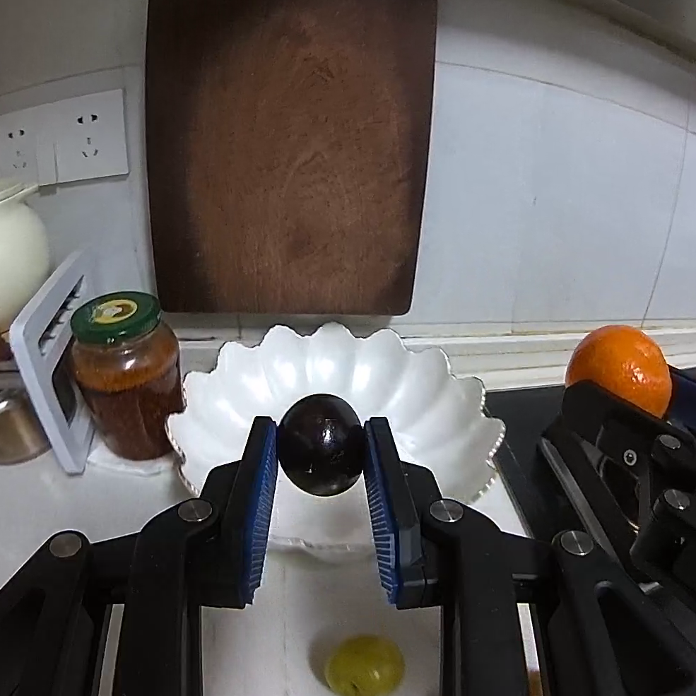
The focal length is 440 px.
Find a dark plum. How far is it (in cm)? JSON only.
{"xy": [321, 446], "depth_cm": 11.3}
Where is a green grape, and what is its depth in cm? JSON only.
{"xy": [365, 667], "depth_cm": 19.0}
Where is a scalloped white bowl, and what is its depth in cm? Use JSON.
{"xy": [424, 376], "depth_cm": 44.6}
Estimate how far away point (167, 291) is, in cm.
43.4
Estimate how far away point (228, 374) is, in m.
0.426
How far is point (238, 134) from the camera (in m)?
0.367
